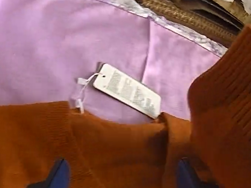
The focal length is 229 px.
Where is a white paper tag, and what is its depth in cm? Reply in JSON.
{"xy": [128, 90], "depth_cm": 27.5}
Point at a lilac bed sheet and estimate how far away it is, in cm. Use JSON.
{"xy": [13, 41], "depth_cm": 23.5}
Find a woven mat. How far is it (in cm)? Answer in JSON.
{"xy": [180, 8], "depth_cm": 49.4}
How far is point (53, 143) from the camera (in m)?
0.177
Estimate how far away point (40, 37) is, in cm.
25.6
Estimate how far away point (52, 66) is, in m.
0.245
